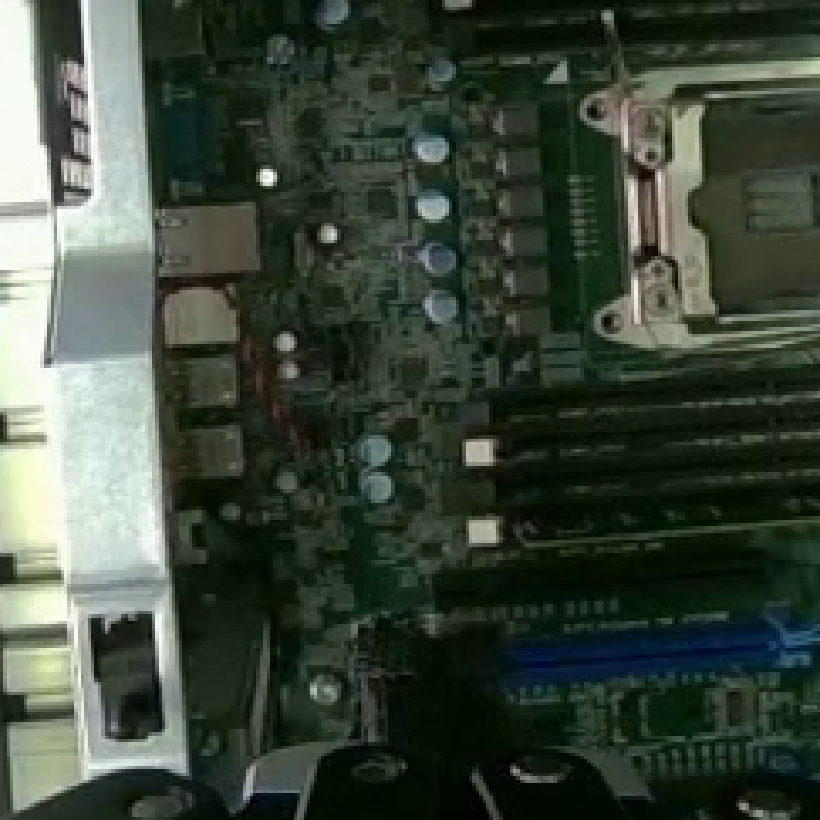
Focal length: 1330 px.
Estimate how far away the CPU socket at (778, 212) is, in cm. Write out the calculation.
True size ~ 7.6 cm
Edge pixels: (768, 61), (787, 347)
Apparent size = sqrt((787 - 768)**2 + (347 - 61)**2) = 287 px
Distance from the camera = focal length * true size / apparent size = 1330 * 7.6 / 287 = 35.2 cm
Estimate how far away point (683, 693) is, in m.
0.356
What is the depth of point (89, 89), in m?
0.216
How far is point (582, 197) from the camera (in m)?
0.349
